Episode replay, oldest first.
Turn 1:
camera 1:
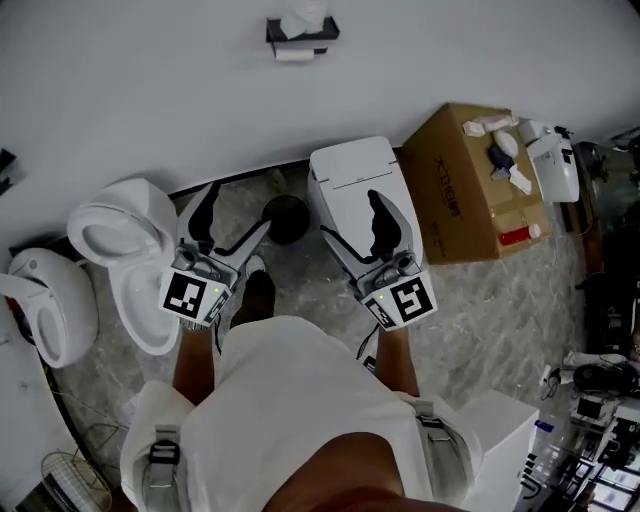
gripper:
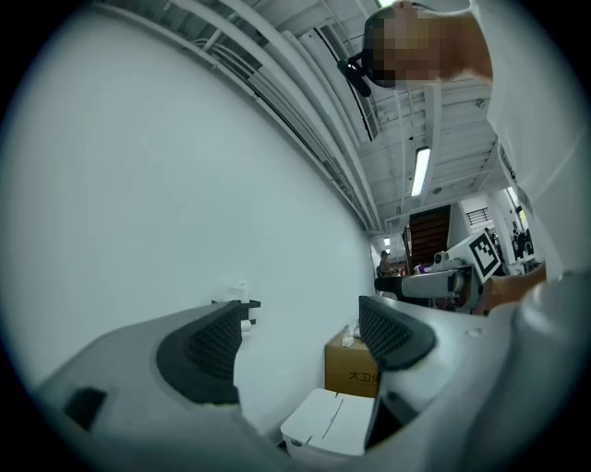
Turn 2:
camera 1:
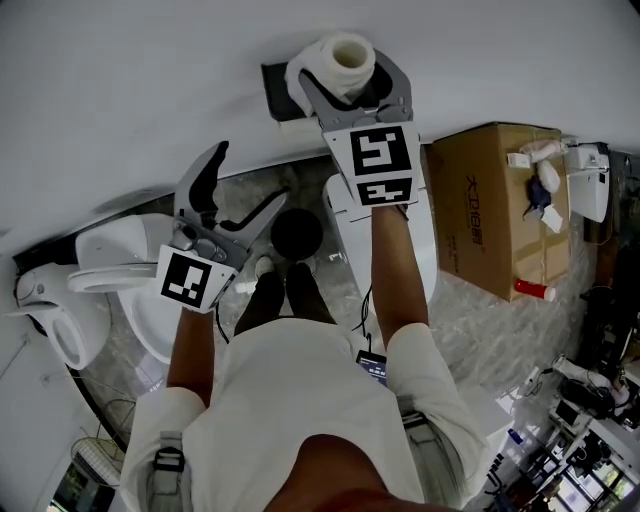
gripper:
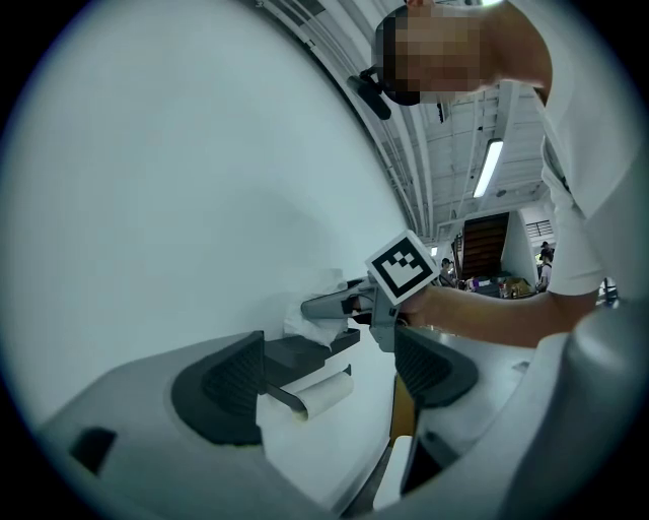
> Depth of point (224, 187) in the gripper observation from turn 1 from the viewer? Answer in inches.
24.4 in or so.
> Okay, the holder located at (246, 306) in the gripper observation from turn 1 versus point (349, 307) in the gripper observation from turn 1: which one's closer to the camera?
The holder located at (246, 306) in the gripper observation from turn 1 is closest.
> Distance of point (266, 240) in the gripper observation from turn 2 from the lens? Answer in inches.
The camera is 9.5 in from point (266, 240) in the gripper observation from turn 2.
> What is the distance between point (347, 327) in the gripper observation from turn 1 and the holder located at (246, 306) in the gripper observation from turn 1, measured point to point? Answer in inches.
It comes to 53.9 in.
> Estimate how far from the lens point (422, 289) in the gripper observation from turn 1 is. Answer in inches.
5.1 in or so.
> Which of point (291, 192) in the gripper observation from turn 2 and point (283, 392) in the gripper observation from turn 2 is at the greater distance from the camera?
Point (291, 192) in the gripper observation from turn 2 is more distant.
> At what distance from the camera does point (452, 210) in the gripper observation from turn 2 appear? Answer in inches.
It's about 99.3 in away.
